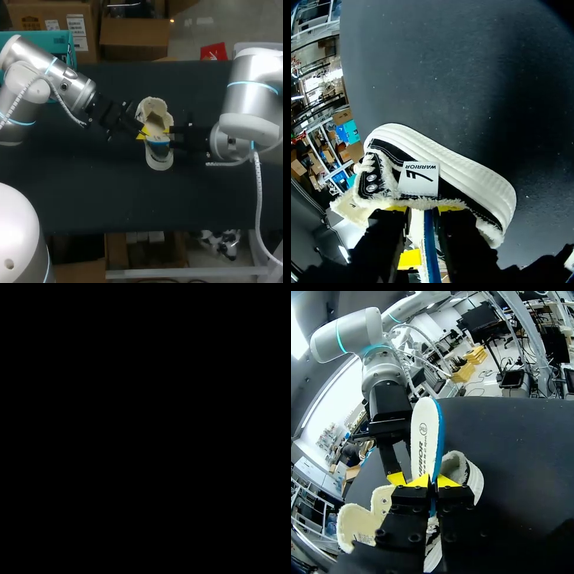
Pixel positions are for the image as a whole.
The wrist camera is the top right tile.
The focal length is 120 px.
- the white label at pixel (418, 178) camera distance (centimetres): 10.6
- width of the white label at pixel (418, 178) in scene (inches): 1.3
